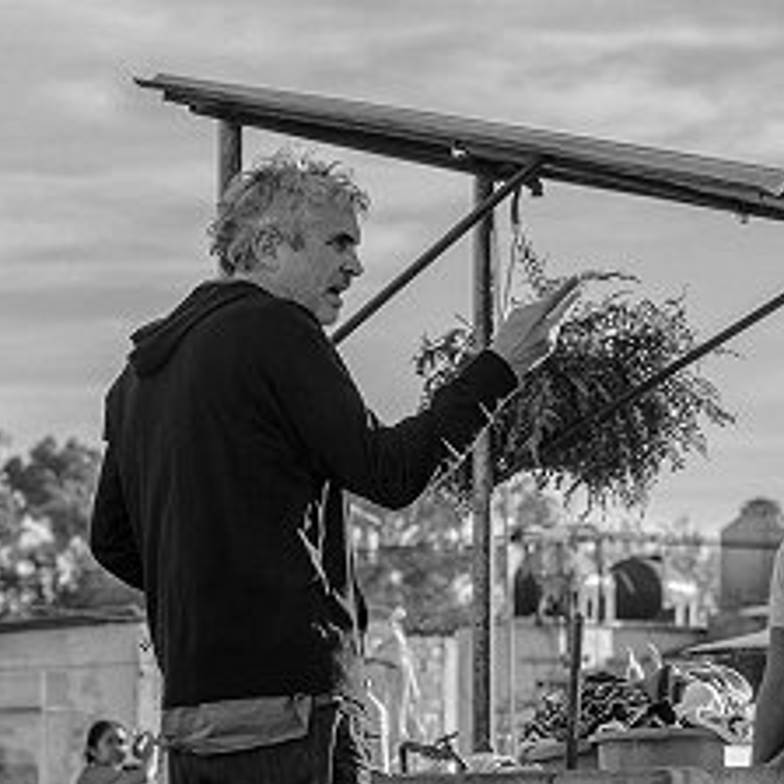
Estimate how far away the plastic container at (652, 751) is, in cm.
779.3
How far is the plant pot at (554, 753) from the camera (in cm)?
897.7
